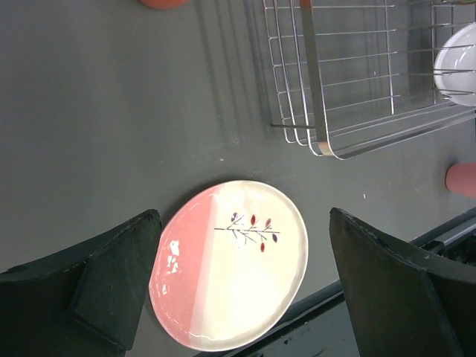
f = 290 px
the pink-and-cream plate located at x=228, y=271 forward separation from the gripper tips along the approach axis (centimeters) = 5.9
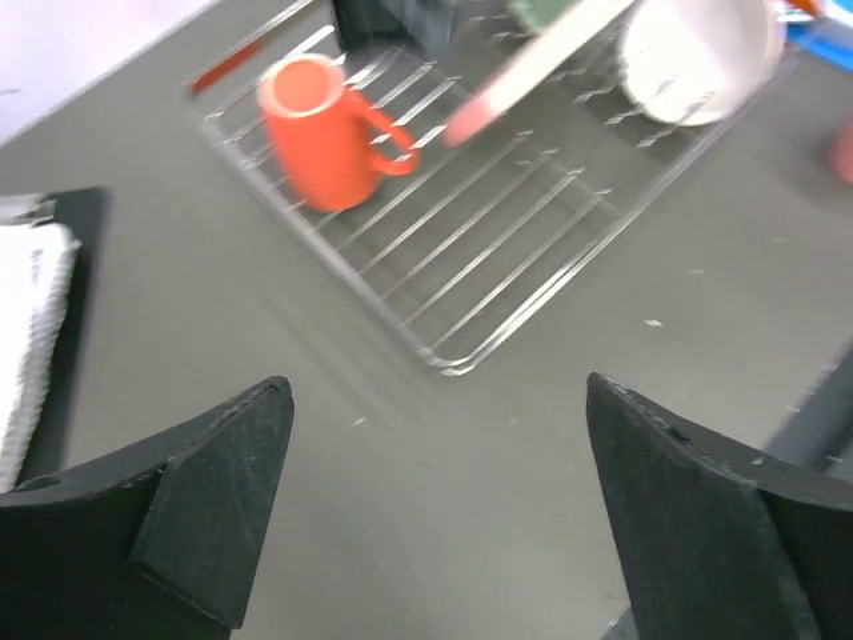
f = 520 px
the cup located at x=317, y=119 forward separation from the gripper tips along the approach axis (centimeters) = 25.3
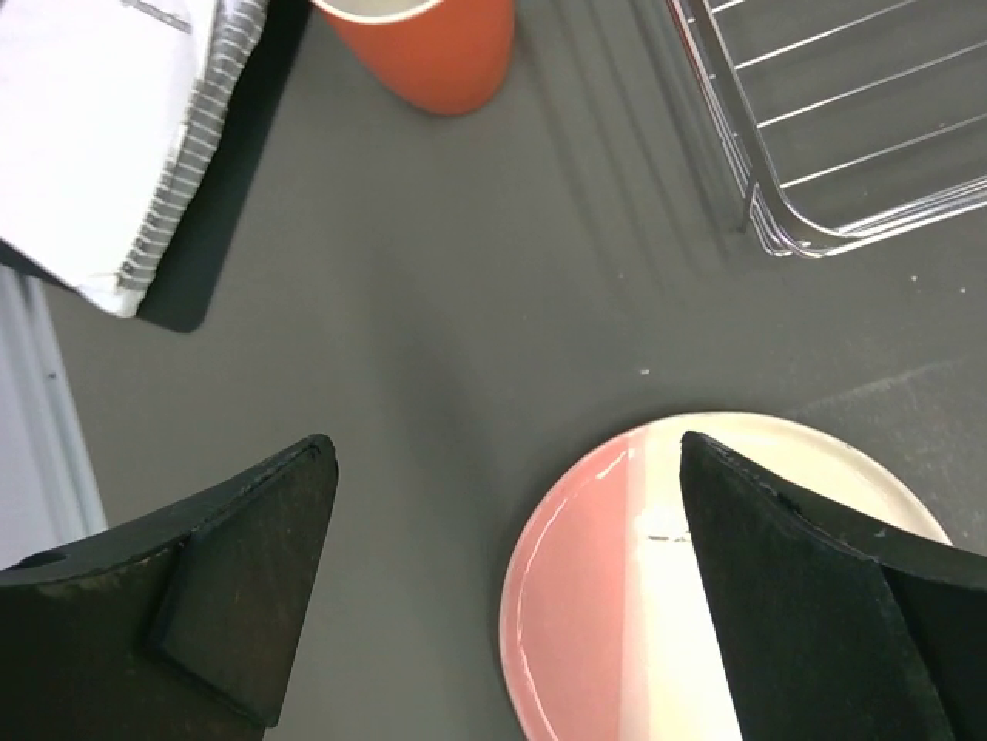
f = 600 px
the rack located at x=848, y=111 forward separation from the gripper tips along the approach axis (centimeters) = 19.9
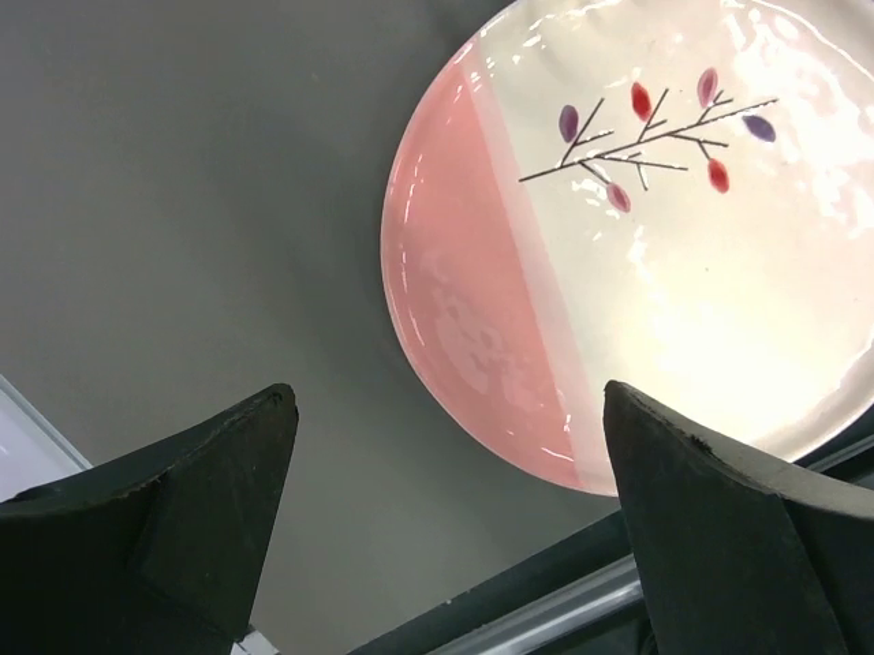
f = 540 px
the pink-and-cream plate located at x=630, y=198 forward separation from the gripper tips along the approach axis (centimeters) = 9.0
